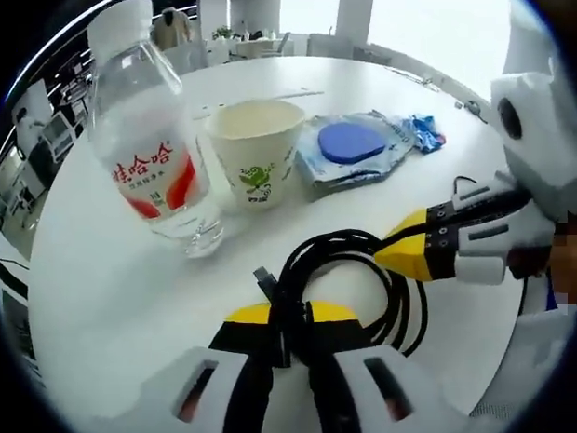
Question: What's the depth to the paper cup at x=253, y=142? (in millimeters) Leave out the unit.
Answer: 113

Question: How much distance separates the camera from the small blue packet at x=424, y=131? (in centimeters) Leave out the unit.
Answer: 29.0

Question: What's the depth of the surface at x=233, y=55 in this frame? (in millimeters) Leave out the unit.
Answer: 3969

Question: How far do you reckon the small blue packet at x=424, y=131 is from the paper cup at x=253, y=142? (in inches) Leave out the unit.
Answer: 14.1

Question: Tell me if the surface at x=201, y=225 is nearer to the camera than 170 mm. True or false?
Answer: true

